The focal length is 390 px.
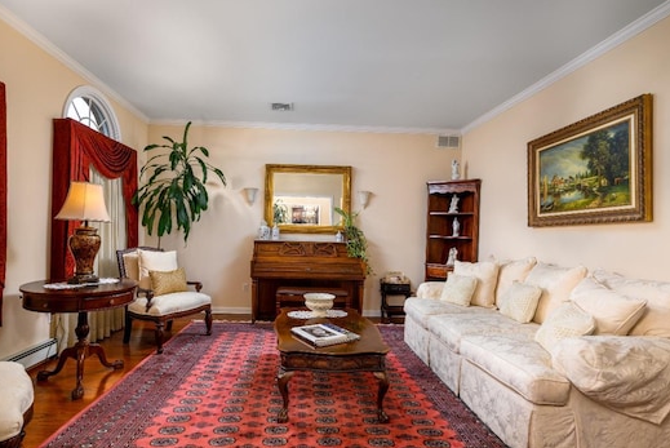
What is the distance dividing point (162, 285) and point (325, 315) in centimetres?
190

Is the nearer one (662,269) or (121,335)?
(662,269)

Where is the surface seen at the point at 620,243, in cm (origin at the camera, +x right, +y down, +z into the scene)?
(210, 15, 305)

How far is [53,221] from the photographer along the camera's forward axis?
10.6 ft

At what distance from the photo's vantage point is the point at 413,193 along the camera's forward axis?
5697mm

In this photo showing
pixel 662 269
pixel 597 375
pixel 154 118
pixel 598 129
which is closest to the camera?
pixel 597 375

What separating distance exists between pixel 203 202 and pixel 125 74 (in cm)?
170

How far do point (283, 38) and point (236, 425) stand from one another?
2.77 meters

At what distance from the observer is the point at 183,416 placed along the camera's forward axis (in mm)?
2288

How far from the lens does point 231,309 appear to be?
5.36 meters

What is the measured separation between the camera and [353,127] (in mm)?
5558

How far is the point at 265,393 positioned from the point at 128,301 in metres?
1.24

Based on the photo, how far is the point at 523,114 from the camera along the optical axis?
172 inches

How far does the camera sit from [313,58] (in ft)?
11.3

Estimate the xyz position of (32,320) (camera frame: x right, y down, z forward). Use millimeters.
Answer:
(-2488, 798, 3005)

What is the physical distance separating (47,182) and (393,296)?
4.24m

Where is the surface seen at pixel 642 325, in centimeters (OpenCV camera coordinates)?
(174, 58, 235)

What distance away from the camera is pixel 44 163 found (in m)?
3.15

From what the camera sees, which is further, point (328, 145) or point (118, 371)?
point (328, 145)

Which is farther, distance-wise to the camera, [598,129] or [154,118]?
[154,118]

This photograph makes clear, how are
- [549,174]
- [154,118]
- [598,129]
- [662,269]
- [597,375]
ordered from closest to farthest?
[597,375] → [662,269] → [598,129] → [549,174] → [154,118]

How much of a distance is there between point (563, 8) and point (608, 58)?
0.81 metres

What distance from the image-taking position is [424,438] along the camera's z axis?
2200 mm
